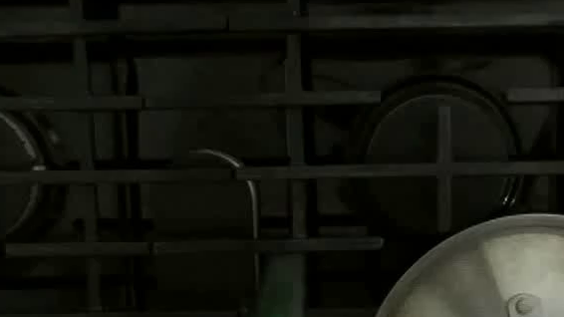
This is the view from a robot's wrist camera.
> Between the spot at (76, 161) and the pot near (516, 314), which is further from where the shot was taken?
The spot at (76, 161)
> Find the depth of the spot at (518, 14).
~0.489 meters
> distance from camera to the spot at (175, 53)?
~0.564 meters
> Quick one: depth of the spot at (2, 229)?
~0.563 meters
> Could you work out the distance between the spot at (2, 229) and the pot near (516, 314)?
~0.379 meters
> What's the range from the camera to the spot at (43, 242)?
~0.571 meters
